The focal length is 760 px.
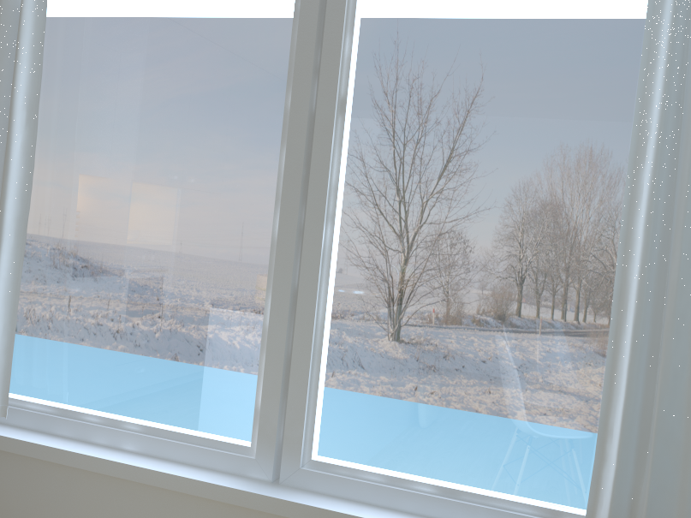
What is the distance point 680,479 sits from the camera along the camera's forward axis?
1.86 metres

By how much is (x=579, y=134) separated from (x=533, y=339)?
0.59m

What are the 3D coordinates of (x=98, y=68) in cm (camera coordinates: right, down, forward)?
(-87, -67, 266)

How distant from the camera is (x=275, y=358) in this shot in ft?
7.87

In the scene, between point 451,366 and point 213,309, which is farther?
point 213,309

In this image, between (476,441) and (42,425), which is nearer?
(476,441)

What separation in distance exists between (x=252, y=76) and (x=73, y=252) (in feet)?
2.96

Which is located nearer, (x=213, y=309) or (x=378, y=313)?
(x=378, y=313)

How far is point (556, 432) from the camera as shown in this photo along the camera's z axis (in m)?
2.15

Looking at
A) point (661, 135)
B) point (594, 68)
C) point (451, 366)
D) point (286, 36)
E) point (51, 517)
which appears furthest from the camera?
point (51, 517)

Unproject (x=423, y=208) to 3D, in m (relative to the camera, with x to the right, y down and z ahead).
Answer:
(0.23, -0.15, 2.27)

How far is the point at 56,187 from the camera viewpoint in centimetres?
272

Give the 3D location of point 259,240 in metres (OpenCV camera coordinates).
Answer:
(-0.28, -0.06, 2.45)

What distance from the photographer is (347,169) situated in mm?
2352

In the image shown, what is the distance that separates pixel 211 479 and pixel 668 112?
5.56ft

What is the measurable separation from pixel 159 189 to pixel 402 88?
2.94 ft

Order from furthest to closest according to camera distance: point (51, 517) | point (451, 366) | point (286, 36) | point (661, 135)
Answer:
1. point (51, 517)
2. point (286, 36)
3. point (451, 366)
4. point (661, 135)

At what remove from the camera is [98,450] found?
8.37ft

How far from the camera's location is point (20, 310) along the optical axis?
276cm

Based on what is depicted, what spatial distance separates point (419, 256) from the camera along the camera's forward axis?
89.7 inches

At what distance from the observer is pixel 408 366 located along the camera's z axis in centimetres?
229

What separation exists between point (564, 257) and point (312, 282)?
0.76 meters

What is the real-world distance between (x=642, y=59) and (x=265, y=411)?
1.50 meters
